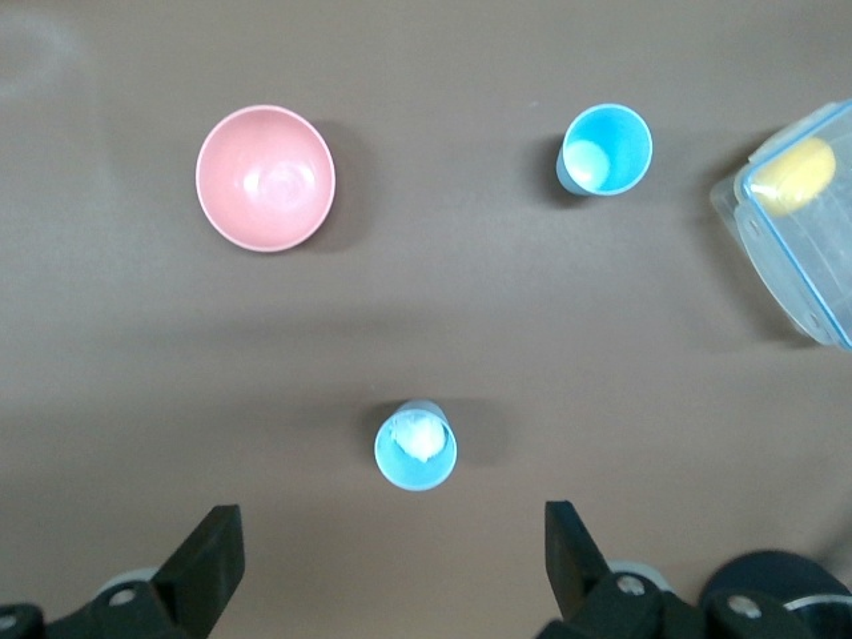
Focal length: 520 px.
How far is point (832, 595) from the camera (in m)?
0.47
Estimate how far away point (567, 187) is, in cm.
50.6
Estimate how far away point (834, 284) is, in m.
0.47
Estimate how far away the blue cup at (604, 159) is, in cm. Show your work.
Real size ≈ 8.5 cm
Edges: (604, 104), (604, 195)
Size in the image = 195 - 104 = 91 px
Distance = focal length × real size / size in the image = 520 × 8.5 / 91 = 48.6 cm
